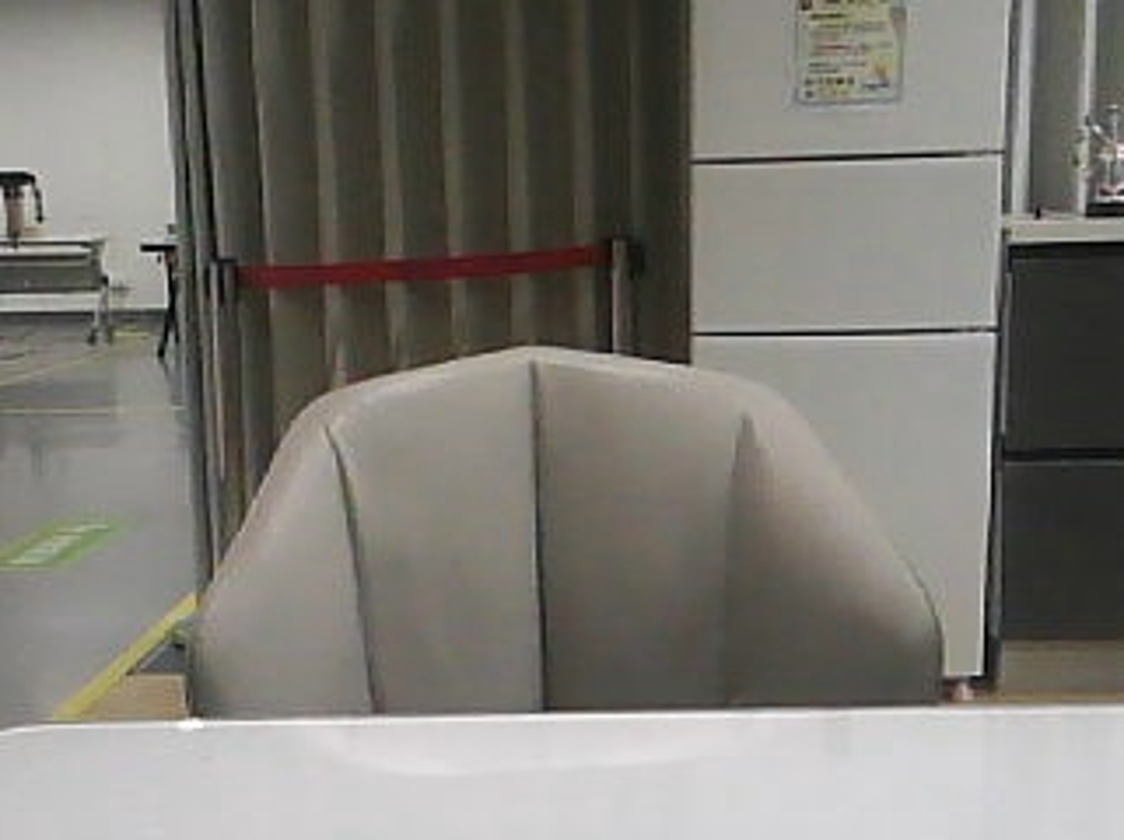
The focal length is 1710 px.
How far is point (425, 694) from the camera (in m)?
1.169
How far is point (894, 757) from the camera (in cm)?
84.2
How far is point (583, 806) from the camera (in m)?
0.795
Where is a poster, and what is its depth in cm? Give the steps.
Position in the image: (849, 33)
Edges: (796, 29), (905, 29)
Apparent span = 905 - 796 = 109 px
True span ≈ 18.4 cm
Depth = focal length * true span / apparent span = 1710 * 18.4 / 109 = 288.7 cm
